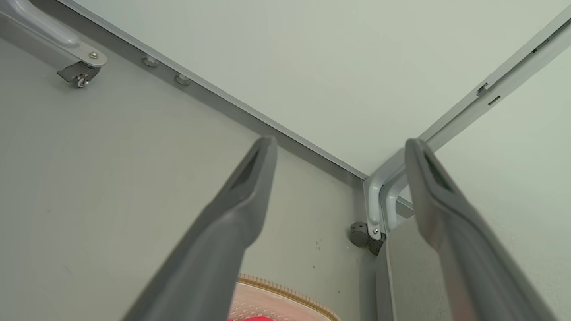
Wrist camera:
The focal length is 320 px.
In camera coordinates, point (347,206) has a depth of 0.934 metres.
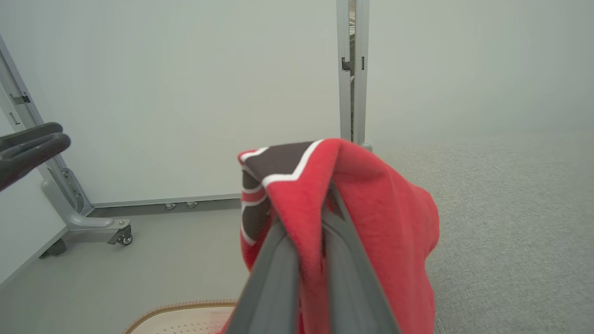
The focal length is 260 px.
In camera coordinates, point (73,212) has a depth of 0.833 metres.
